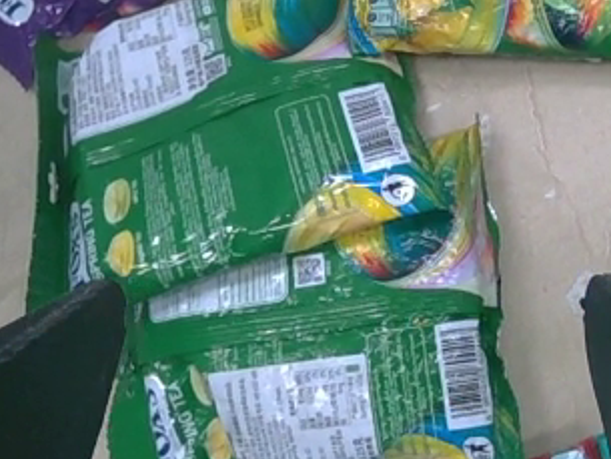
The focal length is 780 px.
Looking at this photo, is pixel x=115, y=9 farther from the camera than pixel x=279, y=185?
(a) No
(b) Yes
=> b
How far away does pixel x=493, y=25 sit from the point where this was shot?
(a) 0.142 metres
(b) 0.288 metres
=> b
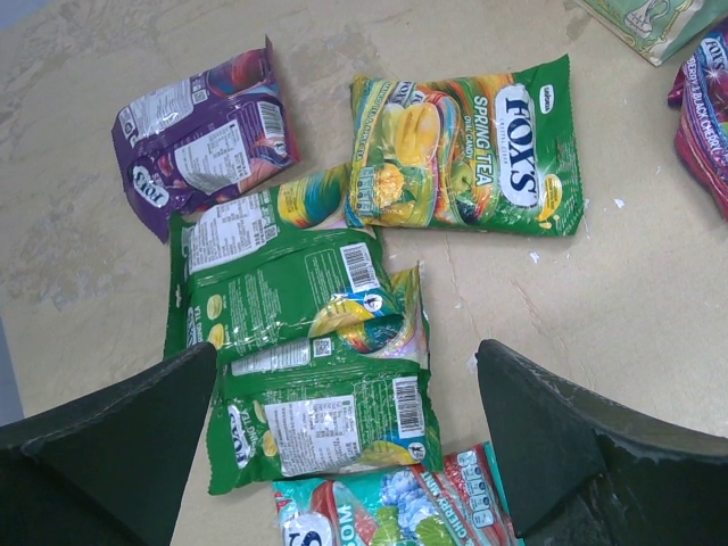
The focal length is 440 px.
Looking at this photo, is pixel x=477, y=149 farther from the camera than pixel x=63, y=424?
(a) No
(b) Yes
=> b
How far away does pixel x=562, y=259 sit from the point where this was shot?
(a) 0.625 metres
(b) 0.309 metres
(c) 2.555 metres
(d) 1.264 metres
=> b
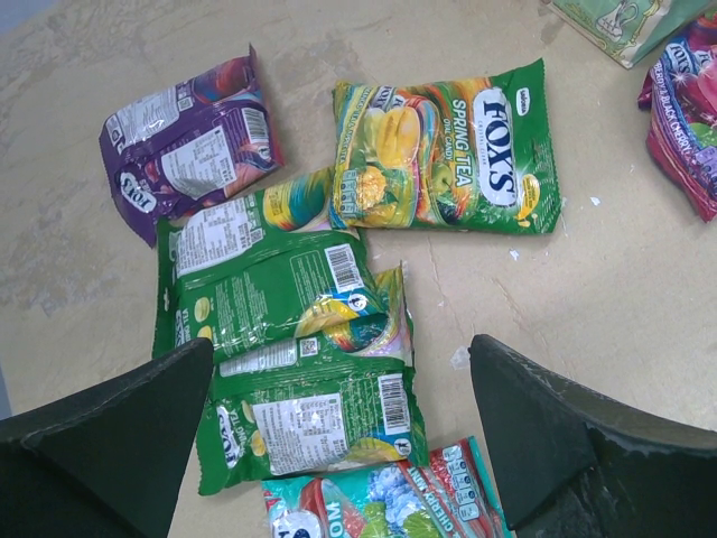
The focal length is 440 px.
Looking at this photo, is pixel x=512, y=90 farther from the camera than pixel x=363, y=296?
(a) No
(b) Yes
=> b
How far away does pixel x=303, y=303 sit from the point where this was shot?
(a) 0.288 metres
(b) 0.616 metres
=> a
